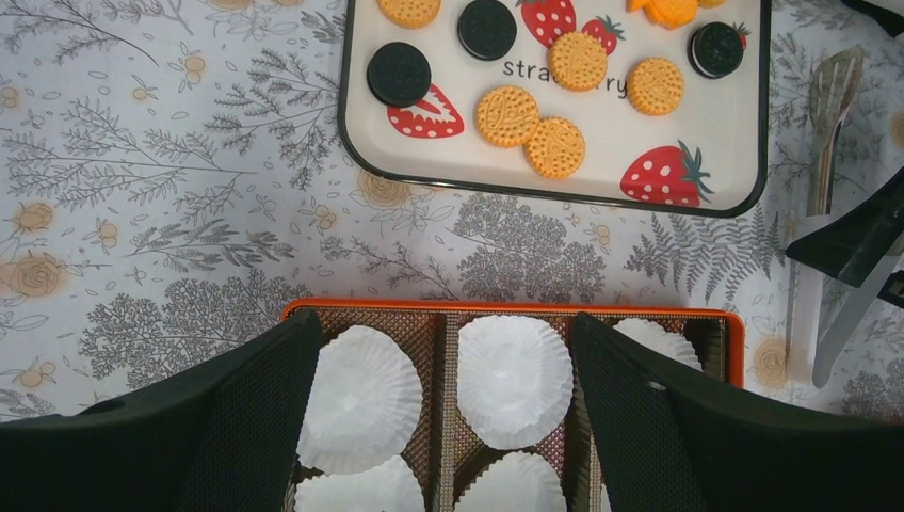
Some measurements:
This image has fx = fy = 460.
**Question:** Horizontally speaking, is the orange box at (x=513, y=312) right of the tool tip?
**Answer:** Yes

